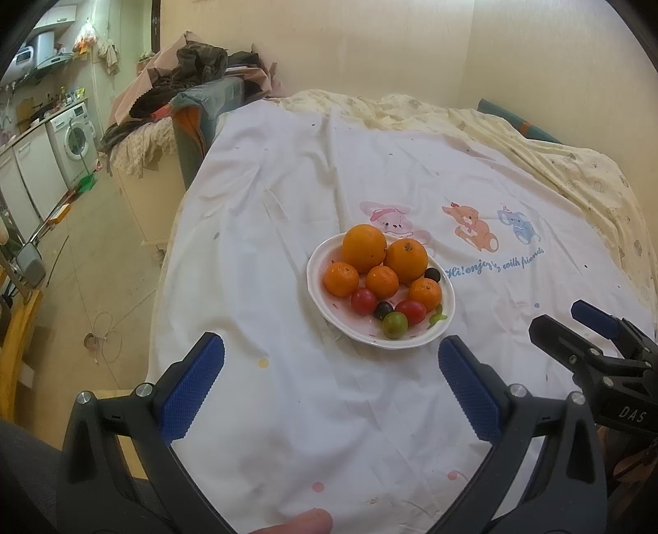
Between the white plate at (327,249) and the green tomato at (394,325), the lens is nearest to the green tomato.
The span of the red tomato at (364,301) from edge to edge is 3.2 cm.
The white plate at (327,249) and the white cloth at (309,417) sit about 21.9 cm from each other.
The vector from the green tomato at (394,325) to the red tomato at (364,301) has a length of 4.6 cm.
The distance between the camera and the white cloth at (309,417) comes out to 19.7 cm.
